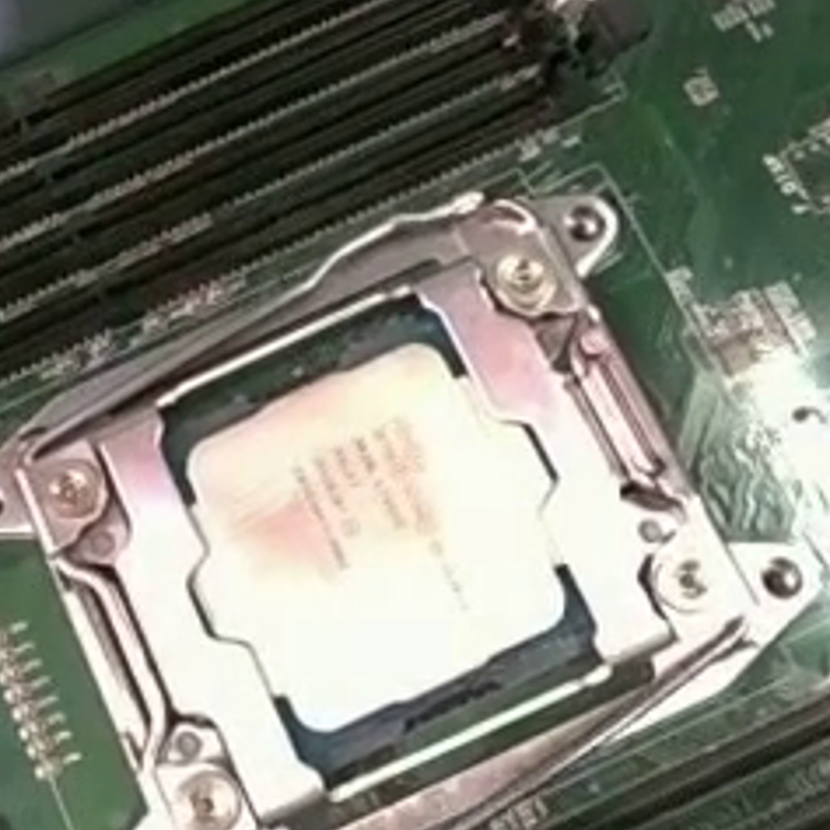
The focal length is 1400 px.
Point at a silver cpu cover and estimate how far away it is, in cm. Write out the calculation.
Pixel: (379, 527)
Edge pixels: (240, 308), (501, 807)
Apparent size = sqrt((501 - 240)**2 + (807 - 308)**2) = 563 px
Physical size ~ 7.6 cm
Distance from the camera = focal length * physical size / apparent size = 1400 * 7.6 / 563 = 18.9 cm
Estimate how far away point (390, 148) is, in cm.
20.3
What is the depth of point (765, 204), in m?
0.198
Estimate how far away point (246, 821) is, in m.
0.181
